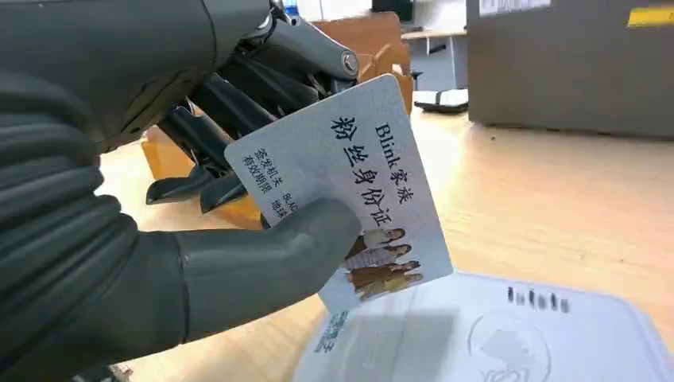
Which is closest to the camera between the spot at <440, 271> and the spot at <364, 23>? Answer: The spot at <440, 271>.
The spot at <430, 267> is how far from the camera (centimetres)? Answer: Roughly 15.2 centimetres.
Tell me the distance between the spot at <440, 271> and the spot at <430, 267>. Give it in centimetres. Answer: Roughly 0.5 centimetres.
